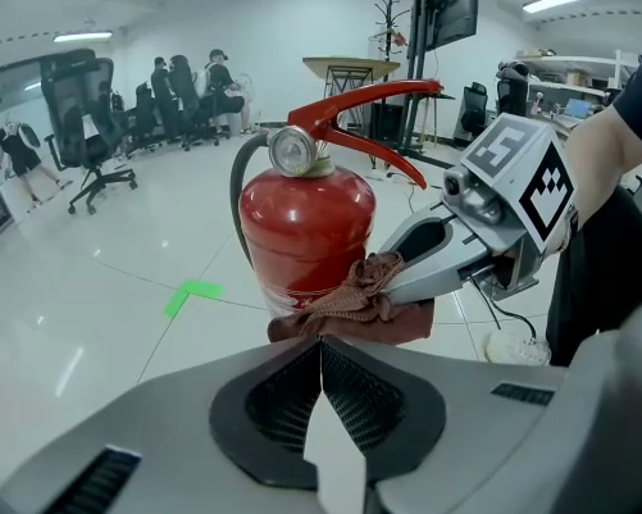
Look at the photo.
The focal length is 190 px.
The estimated depth of point column 323, row 92 from the camera is 2472 millimeters.
Seen from the camera, point column 321, row 406 lies at a depth of 361 millimeters.
In the real scene, point column 388, row 185 and point column 224, row 205 are separated by 976 millimeters, point to point.
The camera is separated from point column 224, row 205 by 902 millimeters.
The depth at point column 388, row 185 is 1133 millimeters.
Judging by eye, point column 279, row 140 is 121 millimeters from the camera.
Looking through the camera, point column 245, row 228 is about 155 millimeters away.
